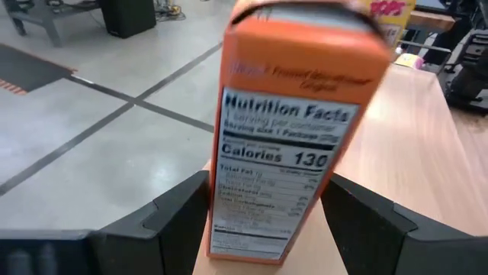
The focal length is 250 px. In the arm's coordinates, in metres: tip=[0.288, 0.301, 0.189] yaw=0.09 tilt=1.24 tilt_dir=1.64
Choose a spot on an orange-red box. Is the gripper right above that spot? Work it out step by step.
Orange-red box: pixel (282, 153)
Going straight down, the gripper lands at: (268, 182)
Offset right in the image: about 0.001 m
Offset up in the image: about -0.016 m, ignoring height (the point only appears above the landing spot because of the viewpoint)
Image right, in the arm's axes = (cos(yaw), sin(yaw)) = (cos(0.09), sin(0.09)) = (0.996, 0.090)
Image up, in the arm's axes = (-sin(yaw), cos(yaw)) = (-0.090, 0.996)
Move = offset right * image right + offset up * image up = 0.001 * (0.996, 0.090) + (-0.016) * (-0.090, 0.996) = (0.002, -0.016) m
Goal = tip + move = (0.288, 0.301) + (0.002, -0.016) = (0.290, 0.285) m
Length of the move = sqrt(0.002^2 + (-0.016)^2) = 0.016 m
Lined up (within 0.02 m)? 0.016 < 0.02, so yes
